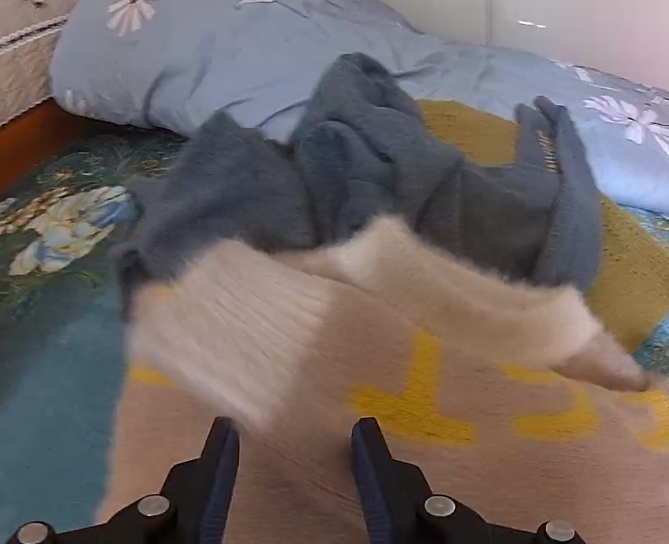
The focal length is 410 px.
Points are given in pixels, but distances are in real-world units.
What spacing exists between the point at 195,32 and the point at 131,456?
2.183ft

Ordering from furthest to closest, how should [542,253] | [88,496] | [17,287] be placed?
1. [17,287]
2. [542,253]
3. [88,496]

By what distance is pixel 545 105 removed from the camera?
42.8 cm

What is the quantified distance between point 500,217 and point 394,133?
0.305 ft

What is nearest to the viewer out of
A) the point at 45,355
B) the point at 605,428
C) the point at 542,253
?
the point at 605,428

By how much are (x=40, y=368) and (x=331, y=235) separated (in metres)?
0.276

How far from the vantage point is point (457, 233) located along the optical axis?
24.6 centimetres

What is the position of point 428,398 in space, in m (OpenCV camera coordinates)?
(0.036, 0.047, 0.147)

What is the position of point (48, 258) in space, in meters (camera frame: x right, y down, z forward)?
(-0.350, -0.027, 0.419)

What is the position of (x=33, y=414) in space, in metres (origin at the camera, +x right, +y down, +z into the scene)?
(-0.234, 0.106, 0.242)

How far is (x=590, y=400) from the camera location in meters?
0.152

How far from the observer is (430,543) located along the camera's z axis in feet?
0.217

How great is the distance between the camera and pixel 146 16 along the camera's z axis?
0.596 meters

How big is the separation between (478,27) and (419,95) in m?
1.112

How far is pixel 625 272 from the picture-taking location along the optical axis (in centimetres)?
30.1

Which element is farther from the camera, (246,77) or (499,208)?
(246,77)

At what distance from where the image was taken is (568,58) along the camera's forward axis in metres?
1.242

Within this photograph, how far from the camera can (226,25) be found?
0.583 meters

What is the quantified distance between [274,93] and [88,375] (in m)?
0.473

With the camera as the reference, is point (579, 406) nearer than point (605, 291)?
Yes

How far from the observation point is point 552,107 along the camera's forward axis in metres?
0.419

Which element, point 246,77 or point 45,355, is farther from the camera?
point 246,77

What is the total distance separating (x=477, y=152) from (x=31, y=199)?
2.229 feet
